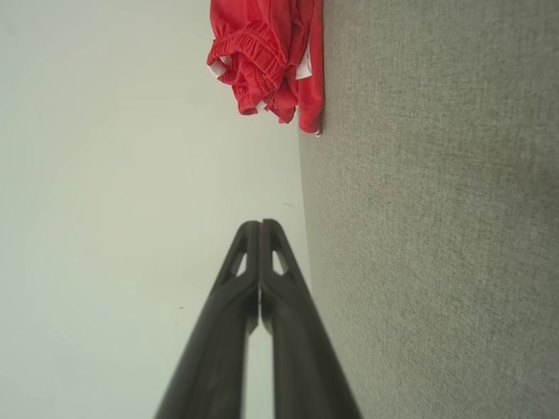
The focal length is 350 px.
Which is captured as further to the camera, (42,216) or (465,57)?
(42,216)

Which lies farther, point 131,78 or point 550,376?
point 131,78

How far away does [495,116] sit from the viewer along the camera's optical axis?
4.86 inches

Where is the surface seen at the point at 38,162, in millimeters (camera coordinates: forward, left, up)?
(562, 394, 77)

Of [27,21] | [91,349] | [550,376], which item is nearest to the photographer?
[550,376]

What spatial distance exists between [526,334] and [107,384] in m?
0.783

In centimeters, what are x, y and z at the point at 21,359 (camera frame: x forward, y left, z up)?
(63.6, 49.1, -28.6)

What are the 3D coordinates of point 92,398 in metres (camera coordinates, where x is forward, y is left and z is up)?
(0.683, 0.379, -0.385)

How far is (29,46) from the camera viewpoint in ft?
1.685

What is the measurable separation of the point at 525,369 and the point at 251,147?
0.523 meters

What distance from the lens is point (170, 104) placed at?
0.559 metres

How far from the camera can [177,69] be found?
21.45 inches

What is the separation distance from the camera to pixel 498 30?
0.386ft

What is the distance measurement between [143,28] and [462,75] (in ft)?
1.703

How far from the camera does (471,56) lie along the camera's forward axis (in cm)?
13.1

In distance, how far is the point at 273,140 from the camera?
1.977 feet

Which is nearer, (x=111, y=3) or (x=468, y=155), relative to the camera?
(x=468, y=155)

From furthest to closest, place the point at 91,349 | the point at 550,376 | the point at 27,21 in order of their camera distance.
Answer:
the point at 91,349 → the point at 27,21 → the point at 550,376

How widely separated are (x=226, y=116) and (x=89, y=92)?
0.697 ft

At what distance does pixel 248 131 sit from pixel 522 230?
0.512 m

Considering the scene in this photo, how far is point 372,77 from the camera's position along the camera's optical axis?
0.667ft

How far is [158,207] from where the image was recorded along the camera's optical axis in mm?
606

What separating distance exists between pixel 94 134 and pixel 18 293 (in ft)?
1.075
